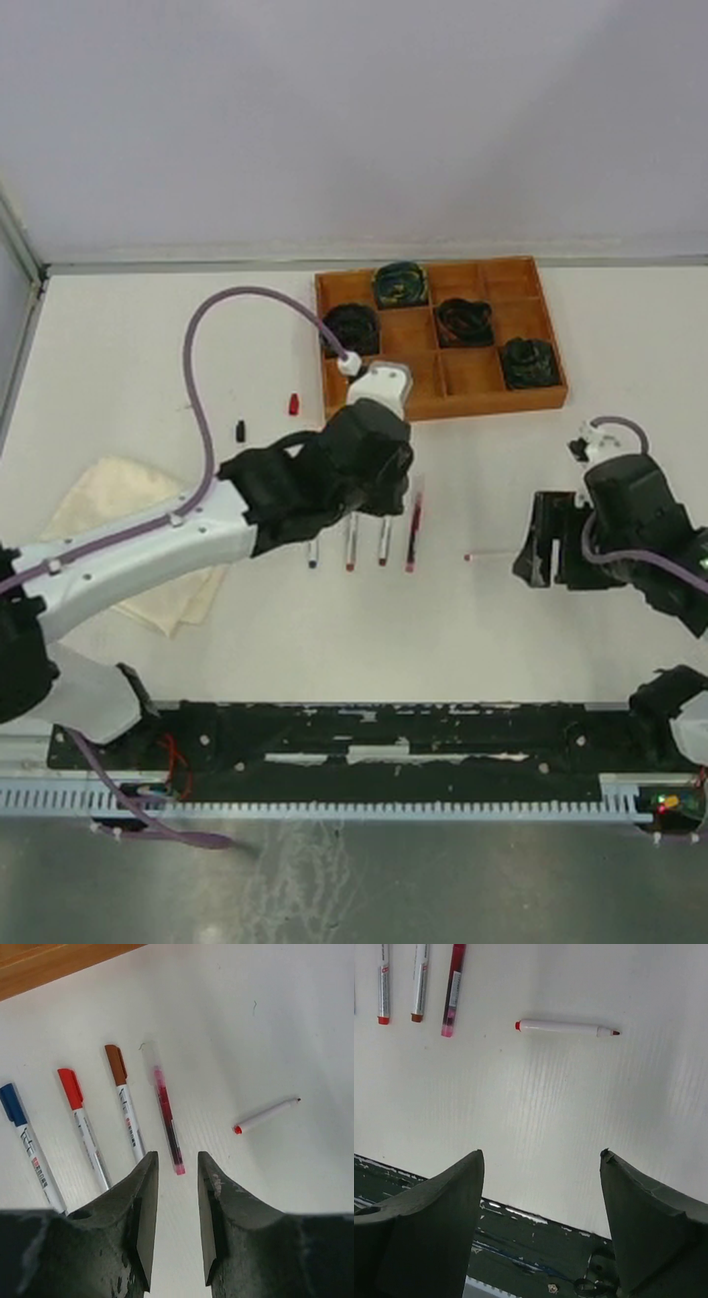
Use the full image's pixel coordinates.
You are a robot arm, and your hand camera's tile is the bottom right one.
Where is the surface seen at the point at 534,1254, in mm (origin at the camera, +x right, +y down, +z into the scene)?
(4, 146, 313)

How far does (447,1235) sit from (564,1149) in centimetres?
18.6

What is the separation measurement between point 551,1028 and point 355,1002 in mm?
222

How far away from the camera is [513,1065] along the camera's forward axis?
26.7cm

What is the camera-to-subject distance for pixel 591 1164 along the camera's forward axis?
0.867 feet

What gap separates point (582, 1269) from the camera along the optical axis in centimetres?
29.3

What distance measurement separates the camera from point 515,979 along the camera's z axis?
0.246 meters

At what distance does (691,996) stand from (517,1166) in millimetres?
210

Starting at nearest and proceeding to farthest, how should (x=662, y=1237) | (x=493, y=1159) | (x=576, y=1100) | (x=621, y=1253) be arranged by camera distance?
(x=662, y=1237)
(x=621, y=1253)
(x=576, y=1100)
(x=493, y=1159)

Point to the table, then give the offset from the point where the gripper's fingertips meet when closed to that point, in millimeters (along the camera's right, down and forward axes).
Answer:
(656, 1113), offset (97, -23, 82)

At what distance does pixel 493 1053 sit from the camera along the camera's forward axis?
27.2 cm

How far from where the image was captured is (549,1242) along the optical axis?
0.989 ft

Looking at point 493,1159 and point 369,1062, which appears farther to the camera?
point 369,1062

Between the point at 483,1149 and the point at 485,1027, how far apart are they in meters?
0.122

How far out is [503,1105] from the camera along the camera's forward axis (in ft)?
0.926

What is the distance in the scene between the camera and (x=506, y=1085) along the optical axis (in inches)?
10.84

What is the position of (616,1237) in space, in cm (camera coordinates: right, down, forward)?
(3.5, 4.7, 11.5)

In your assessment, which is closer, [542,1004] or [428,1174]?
[542,1004]
